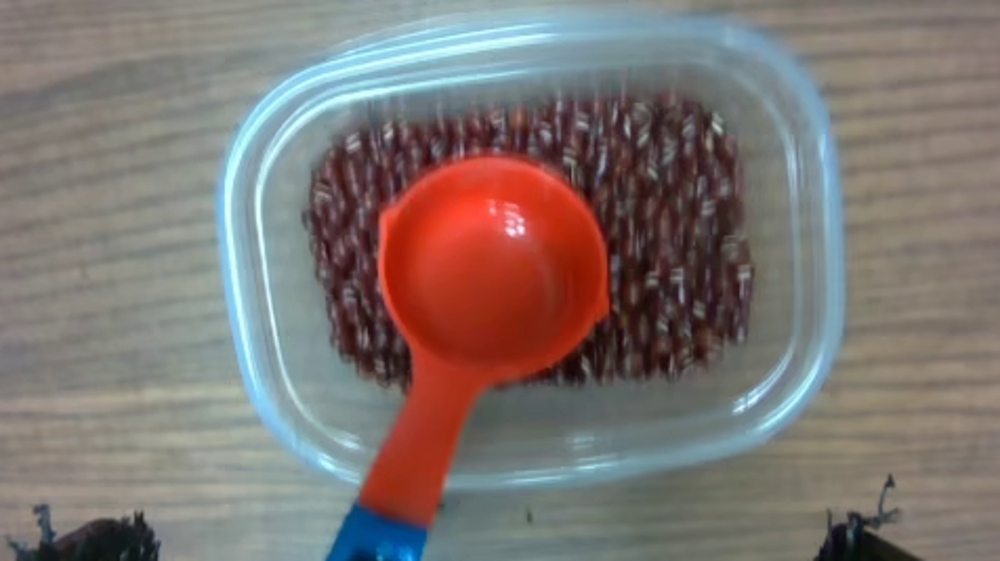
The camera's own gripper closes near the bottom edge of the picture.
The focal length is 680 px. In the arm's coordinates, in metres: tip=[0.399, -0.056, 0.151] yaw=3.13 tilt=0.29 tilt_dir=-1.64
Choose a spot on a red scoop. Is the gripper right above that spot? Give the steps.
Red scoop: at (490, 280)
Spot straight below the gripper: (484, 393)
Gap right in the image ≈ 0.002 m
Gap up in the image ≈ 0.028 m
Image right, in the arm's axes = (cos(yaw), sin(yaw)) = (cos(3.13), sin(3.13)) = (-1.000, 0.012)
Image up, in the arm's axes = (-sin(yaw), cos(yaw)) = (-0.012, -1.000)
Move = gap right × image right + gap up × image up = 0.002 × (-1.000, 0.012) + 0.028 × (-0.012, -1.000) = (-0.002, -0.028) m
Target = tip + move = (0.399, -0.056) + (-0.002, -0.028) = (0.397, -0.084) m
Distance to move = √((-0.002)² + (-0.028)²) = 0.028 m
Lined up (within 0.02 m)? 0.028 ≥ 0.02, so no
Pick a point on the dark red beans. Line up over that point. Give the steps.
Dark red beans: at (673, 209)
Spot straight below the gripper: (484, 393)
Gap right in the image ≈ 0.057 m
Gap up in the image ≈ 0.049 m
Image right, in the arm's axes = (cos(yaw), sin(yaw)) = (cos(3.13), sin(3.13)) = (-1.000, 0.012)
Image up, in the arm's axes = (-sin(yaw), cos(yaw)) = (-0.012, -1.000)
Move = gap right × image right + gap up × image up = 0.057 × (-1.000, 0.012) + 0.049 × (-0.012, -1.000) = (-0.058, -0.048) m
Target = tip + move = (0.399, -0.056) + (-0.058, -0.048) = (0.341, -0.104) m
Distance to move = √((-0.058)² + (-0.048)²) = 0.075 m
Lined up already (within 0.02 m)? 0.075 ≥ 0.02, so no
